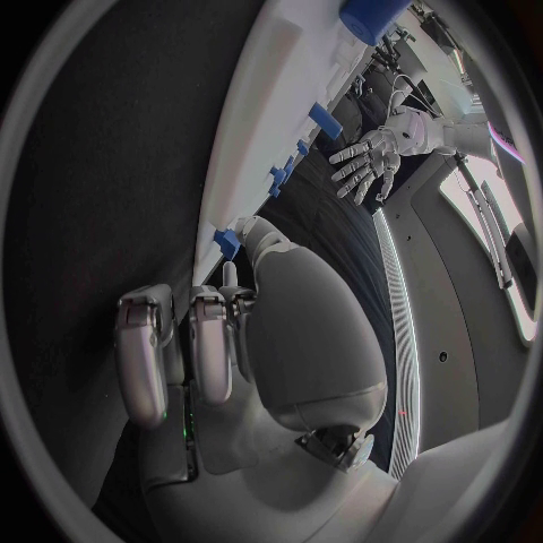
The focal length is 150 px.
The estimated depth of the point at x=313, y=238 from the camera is 1066 mm.
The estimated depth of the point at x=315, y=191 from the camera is 1372 mm.
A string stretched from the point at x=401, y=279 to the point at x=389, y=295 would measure 221 mm.
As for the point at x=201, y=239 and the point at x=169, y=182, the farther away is the point at x=201, y=239.
